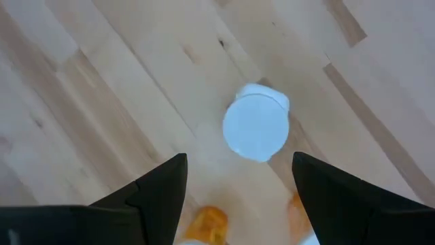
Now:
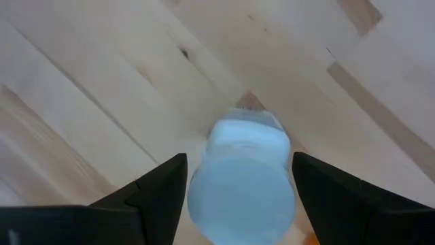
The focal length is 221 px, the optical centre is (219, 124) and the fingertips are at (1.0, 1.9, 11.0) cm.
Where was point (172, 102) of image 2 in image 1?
[207, 79]
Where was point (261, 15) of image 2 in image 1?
[281, 23]
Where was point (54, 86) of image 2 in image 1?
[116, 53]
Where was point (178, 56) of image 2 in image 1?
[217, 45]
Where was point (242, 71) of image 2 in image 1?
[262, 62]
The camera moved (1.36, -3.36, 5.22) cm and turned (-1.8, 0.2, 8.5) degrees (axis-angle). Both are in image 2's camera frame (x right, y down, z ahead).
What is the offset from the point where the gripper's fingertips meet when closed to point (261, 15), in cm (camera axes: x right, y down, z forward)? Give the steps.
In image 1: (281, 23)
Lens distortion: small
With the camera's turn undone = (281, 23) rotated by (1.8, -0.2, -8.5) degrees = (265, 6)
Parallax in y = 6 − 15 = -9 px, too small to triangulate
Estimated depth ≈ 14.0 cm
Right of the camera = (x − centre x) × depth / focal length = (261 − 219) × 14.0 / 221 = 2.7 cm
Down from the camera = (y − centre y) × depth / focal length = (15 − 124) × 14.0 / 221 = -6.9 cm
Offset = (right, down, depth) − fingertips = (2.7, -6.9, 14.0) − (1.0, 1.9, 11.0) = (1.7, -8.8, 3.0) cm
Is that point where the fingertips would close? no
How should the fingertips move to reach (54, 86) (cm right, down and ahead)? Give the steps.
In image 1: (116, 53)
Lens distortion: small
With the camera's turn undone = (116, 53) rotated by (1.8, -0.2, -8.5) degrees = (104, 61)
Parallax in x = 104 − 54 = 50 px
Pixels from centre = 104 − 219 = -115 px
Depth = (focal length × move right − pixels from centre × move ahead) / parallax = (221 × 1.36 − (-115) × 5.22) / 50 = (300.56 − (-600.3)) / 50 = 900.86 / 50 = 18.0 cm
Right of the camera ≈ -13.7 cm
Down from the camera ≈ -3.2 cm
Offset = (right, down, depth) − fingertips = (-13.7, -3.2, 18.0) − (1.0, 1.9, 11.0) = (-14.7, -5.1, 7.0) cm
Is that point where the fingertips would close? no
